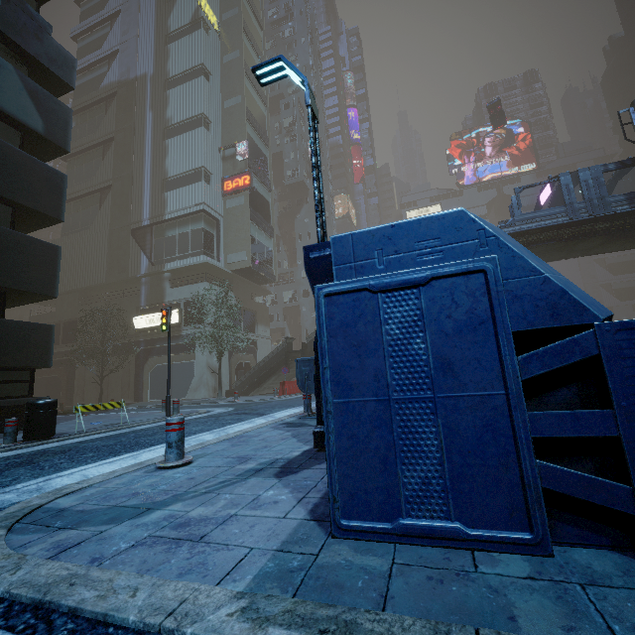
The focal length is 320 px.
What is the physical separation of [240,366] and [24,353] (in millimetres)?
22145

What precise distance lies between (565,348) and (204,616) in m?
2.20

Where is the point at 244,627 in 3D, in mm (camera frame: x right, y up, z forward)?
(-295, -1254, 1284)

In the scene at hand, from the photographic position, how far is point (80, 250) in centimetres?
3456

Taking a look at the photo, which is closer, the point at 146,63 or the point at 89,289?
the point at 89,289

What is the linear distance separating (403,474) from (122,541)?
1947mm

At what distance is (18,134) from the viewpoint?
11.5m

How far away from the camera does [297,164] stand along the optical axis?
47875 mm

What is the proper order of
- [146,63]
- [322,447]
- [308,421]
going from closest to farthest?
[322,447]
[308,421]
[146,63]

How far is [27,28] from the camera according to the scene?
11797mm

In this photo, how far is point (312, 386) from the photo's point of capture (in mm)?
7859

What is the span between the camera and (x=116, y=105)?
36.4 meters

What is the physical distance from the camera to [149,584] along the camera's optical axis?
1620mm

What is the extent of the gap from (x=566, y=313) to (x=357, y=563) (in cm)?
179

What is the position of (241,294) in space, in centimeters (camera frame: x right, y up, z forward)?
(-813, 250, 3400)

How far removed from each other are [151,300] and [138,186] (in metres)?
12.7

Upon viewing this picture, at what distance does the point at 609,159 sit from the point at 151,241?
101m

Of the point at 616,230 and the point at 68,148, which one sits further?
the point at 616,230

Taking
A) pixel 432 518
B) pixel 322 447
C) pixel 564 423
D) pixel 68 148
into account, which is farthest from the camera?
pixel 68 148

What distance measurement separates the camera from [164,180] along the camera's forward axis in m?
32.3

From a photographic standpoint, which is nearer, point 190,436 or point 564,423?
point 564,423

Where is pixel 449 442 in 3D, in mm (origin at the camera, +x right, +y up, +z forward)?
(774, -728, 1856)

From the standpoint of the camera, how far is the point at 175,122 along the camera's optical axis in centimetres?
3281
